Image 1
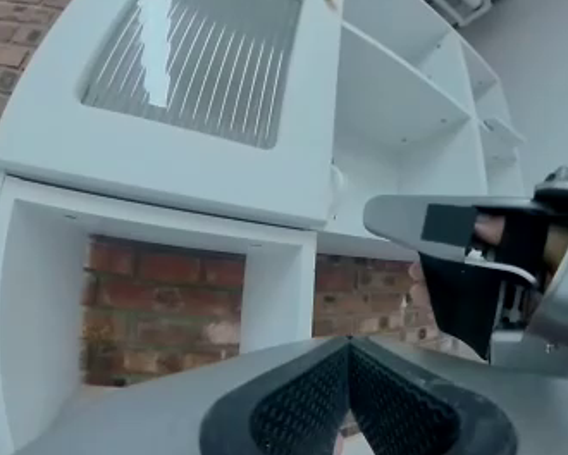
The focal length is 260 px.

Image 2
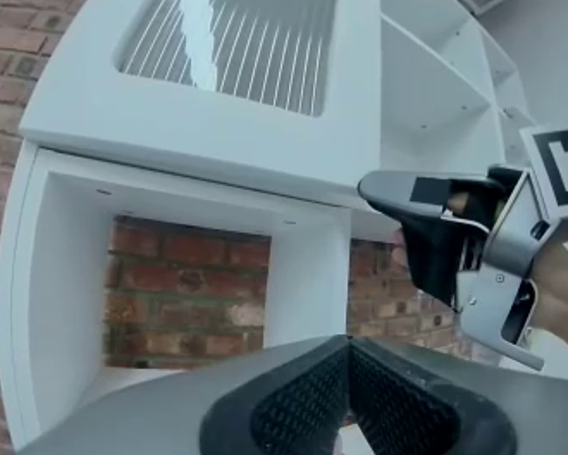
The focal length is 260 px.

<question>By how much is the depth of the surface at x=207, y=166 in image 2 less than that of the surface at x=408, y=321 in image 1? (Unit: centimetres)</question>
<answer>48.7cm.</answer>
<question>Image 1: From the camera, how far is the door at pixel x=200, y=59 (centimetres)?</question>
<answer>22.4cm.</answer>
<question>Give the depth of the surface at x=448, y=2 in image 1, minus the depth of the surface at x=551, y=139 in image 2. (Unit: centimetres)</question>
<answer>76.1cm.</answer>
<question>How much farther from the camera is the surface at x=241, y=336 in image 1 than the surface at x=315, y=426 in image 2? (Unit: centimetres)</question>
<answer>34.6cm.</answer>
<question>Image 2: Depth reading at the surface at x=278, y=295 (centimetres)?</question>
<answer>39.1cm.</answer>
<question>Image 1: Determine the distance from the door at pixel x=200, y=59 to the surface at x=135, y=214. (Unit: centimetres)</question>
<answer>15.4cm.</answer>
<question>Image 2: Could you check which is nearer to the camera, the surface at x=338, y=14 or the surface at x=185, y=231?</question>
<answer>The surface at x=338, y=14.</answer>
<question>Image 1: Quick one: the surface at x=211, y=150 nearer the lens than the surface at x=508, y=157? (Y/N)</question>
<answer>Y.</answer>
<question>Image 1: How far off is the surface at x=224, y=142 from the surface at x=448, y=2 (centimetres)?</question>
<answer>149.5cm.</answer>
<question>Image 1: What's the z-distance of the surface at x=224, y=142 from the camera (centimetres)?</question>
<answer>21.8cm.</answer>
